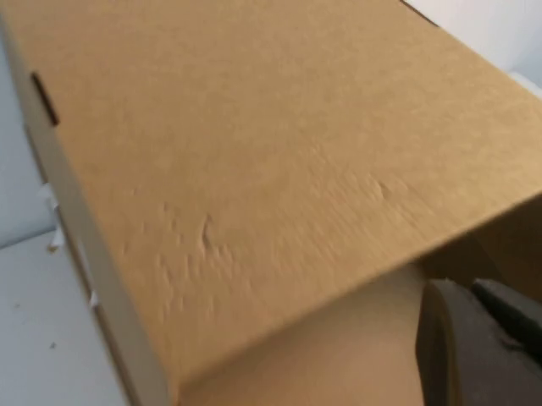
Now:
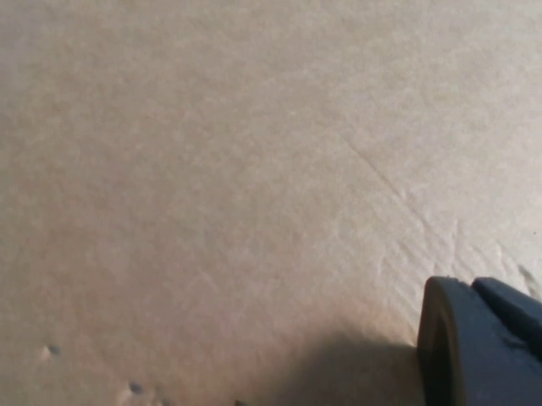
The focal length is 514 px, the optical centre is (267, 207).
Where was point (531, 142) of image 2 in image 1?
[421, 122]
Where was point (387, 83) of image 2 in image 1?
[336, 94]
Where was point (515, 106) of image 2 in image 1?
[418, 105]
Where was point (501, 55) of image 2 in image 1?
[419, 78]
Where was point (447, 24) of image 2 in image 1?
[386, 64]
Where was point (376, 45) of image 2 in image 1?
[334, 76]
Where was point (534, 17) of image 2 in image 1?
[454, 56]
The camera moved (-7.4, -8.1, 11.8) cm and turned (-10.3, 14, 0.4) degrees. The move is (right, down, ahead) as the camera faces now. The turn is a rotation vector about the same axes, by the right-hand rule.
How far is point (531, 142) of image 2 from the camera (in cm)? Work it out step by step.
Match in image 1: (421, 122)
Lens distortion: small
Without the rotation = (421, 122) rotated by (10.3, -14, -0.4) degrees = (294, 28)
Disparity in x = 294 − 531 = -237 px
Pixels from centre = 294 − 267 = 27 px
Depth = (focal length × move right − pixels from centre × move ahead) / disparity = (514 × (-7.4) − 27 × 11.8) / (-237) = (-3803.6 − 318.6) / (-237) = -4122.2 / (-237) = 17.4 cm
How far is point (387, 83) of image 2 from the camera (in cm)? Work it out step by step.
Match in image 1: (336, 94)
Lens distortion: small
Without the rotation = (336, 94) rotated by (10.3, -14, -0.4) degrees = (209, -8)
Disparity in x = 209 − 387 = -178 px
Pixels from centre = 209 − 267 = -58 px
Depth = (focal length × move right − pixels from centre × move ahead) / disparity = (514 × (-7.4) − (-58) × 11.8) / (-178) = (-3803.6 − (-684.4)) / (-178) = -3119.2 / (-178) = 17.5 cm
